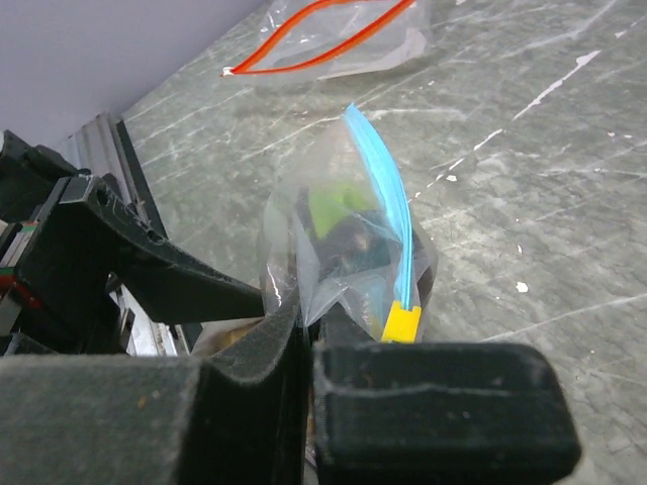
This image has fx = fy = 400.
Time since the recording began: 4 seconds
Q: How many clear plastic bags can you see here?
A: Two
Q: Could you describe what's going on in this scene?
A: A black gripper is at a clear zip bag with dark and green contents, on a grey, marble-patterned surface with pale veins and scuffs. Another clear bag with a red-orange zip lies further back, and a plain pale wall rises at the upper left.
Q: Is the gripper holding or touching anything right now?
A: A clear plastic zip bag
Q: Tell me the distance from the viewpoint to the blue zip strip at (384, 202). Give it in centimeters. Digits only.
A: 15.6
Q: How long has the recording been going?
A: 4 seconds
